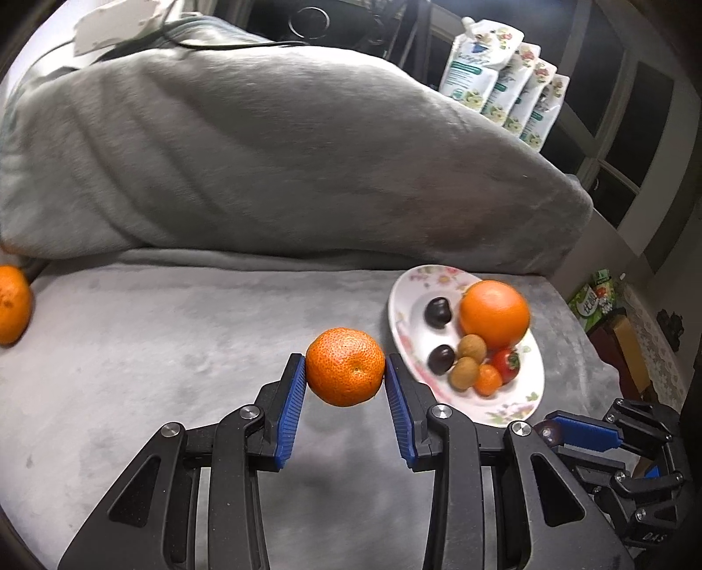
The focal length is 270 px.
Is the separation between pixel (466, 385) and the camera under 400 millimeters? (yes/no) Yes.
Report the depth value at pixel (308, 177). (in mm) About 192 millimeters.
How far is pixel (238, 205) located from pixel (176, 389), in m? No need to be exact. About 0.15 meters.
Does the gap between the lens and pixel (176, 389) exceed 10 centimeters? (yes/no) Yes.
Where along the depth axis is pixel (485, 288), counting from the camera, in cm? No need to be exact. About 23 centimeters.
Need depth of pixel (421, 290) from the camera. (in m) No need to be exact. About 0.26 meters.
